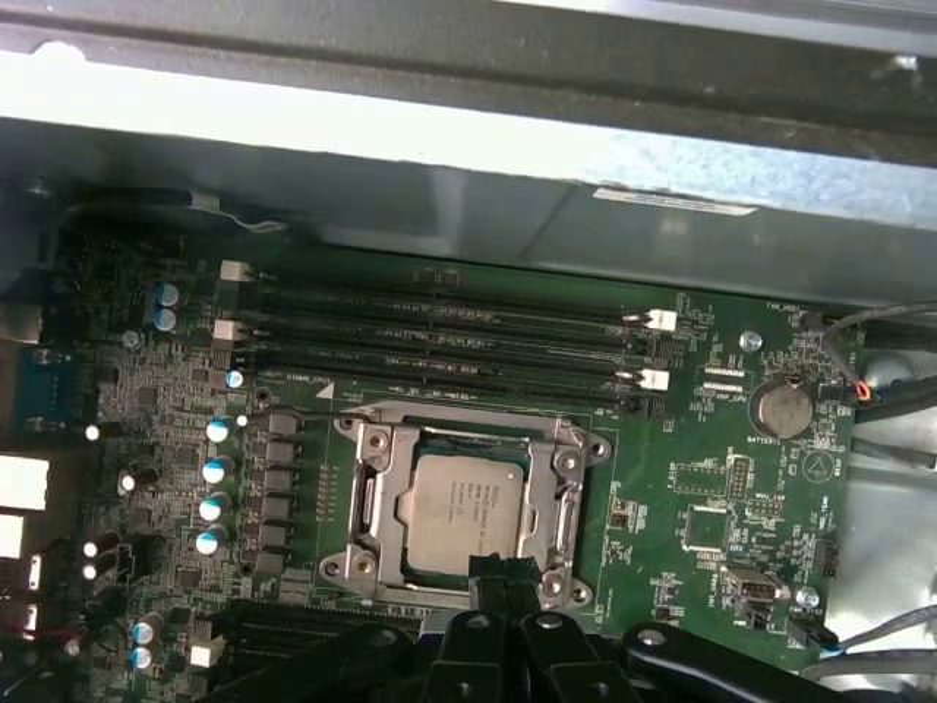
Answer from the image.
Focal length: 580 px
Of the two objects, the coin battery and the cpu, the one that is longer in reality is the cpu.
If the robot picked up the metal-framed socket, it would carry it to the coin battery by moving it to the right in the frame.
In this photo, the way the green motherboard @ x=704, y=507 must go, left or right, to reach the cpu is left.
